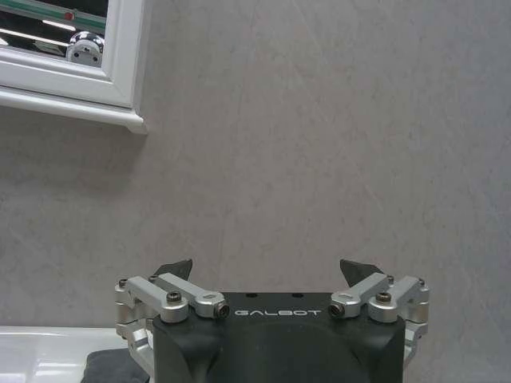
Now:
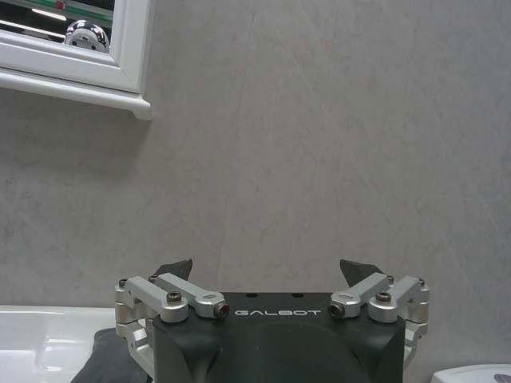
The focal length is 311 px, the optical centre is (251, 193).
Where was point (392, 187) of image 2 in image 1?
[398, 200]
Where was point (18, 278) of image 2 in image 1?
[10, 298]
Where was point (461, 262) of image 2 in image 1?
[472, 277]
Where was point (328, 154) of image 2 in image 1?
[331, 167]
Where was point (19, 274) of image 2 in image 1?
[11, 293]
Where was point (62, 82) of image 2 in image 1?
[53, 98]
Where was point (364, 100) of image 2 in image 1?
[368, 111]
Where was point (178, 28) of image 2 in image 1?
[175, 39]
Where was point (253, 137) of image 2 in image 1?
[253, 150]
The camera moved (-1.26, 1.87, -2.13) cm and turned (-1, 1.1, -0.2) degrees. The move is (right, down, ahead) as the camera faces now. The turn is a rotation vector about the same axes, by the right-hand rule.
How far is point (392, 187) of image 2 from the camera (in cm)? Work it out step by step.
Same point in image 1: (398, 200)
Lens distortion: small
Without the rotation = (398, 200) rotated by (1, -1.1, 0.2) degrees = (391, 195)
Disparity in y = 195 − 187 = 8 px, too small to triangulate
Estimated depth ≈ 71.5 cm
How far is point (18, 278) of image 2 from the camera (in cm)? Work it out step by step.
Same point in image 1: (10, 298)
Lens distortion: small
Without the rotation = (10, 298) rotated by (1, -1.1, 0.2) degrees = (1, 293)
Disparity in x = 1 − 18 = -17 px
Pixels from centre = 1 − 251 = -250 px
Depth = (focal length × move right − pixels from centre × move ahead) / disparity = (311 × (-1.26) − (-250) × (-2.13)) / (-17) = (-391.86 − 532.5) / (-17) = -924.36 / (-17) = 54.4 cm
